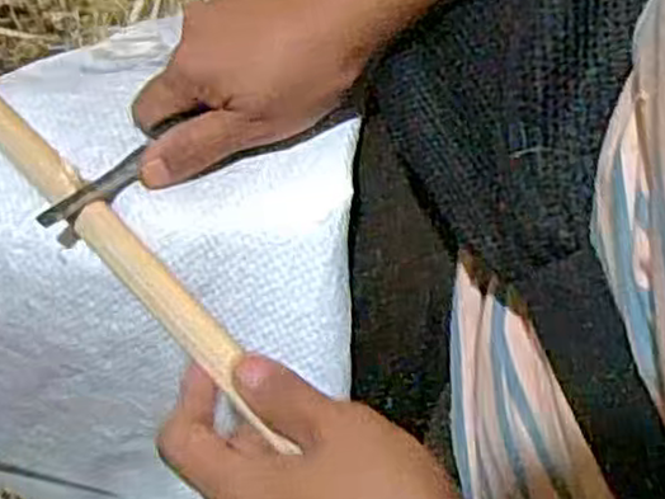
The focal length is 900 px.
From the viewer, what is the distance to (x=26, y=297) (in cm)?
41.0

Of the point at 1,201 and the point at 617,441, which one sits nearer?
the point at 617,441

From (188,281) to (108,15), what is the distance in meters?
0.333

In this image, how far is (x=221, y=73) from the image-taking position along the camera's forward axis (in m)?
0.378

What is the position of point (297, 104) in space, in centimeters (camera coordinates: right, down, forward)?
(-1.5, -6.1, 37.7)

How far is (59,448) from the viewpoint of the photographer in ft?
1.607

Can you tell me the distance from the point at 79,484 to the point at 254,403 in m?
0.236

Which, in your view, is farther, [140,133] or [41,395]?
[41,395]

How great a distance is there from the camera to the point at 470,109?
0.362 metres

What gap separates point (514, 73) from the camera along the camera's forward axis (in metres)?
0.355

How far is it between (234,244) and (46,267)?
0.295 feet

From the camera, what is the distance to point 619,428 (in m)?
0.293

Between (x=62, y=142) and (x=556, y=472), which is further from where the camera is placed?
(x=62, y=142)

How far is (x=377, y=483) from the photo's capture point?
0.949ft

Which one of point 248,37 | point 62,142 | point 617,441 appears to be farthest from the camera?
point 62,142

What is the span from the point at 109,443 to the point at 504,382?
233mm

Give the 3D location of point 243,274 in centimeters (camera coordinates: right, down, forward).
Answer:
(-3.9, 1.1, 38.6)

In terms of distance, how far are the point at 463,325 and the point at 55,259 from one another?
18.4 centimetres

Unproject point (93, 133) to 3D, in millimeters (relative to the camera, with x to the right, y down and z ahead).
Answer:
(-111, -54, 413)

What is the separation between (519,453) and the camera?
324 mm

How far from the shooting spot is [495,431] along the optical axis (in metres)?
0.337

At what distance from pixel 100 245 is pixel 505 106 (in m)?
0.177

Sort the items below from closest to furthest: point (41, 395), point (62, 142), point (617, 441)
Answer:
point (617, 441), point (62, 142), point (41, 395)
